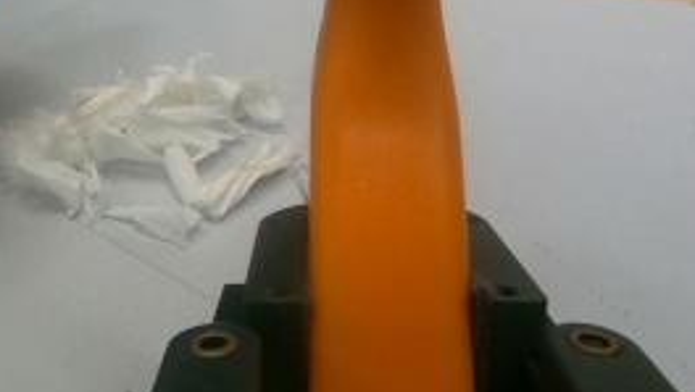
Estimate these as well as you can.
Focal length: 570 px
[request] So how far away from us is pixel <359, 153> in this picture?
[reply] It's 8.6cm away.
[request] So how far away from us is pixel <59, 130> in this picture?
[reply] It's 29.4cm away.
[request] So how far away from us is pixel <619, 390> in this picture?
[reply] It's 6.3cm away.
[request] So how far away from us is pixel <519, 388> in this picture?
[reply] It's 7.8cm away.
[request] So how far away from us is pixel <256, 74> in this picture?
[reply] It's 35.6cm away.
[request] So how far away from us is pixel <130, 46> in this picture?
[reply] It's 41.3cm away.
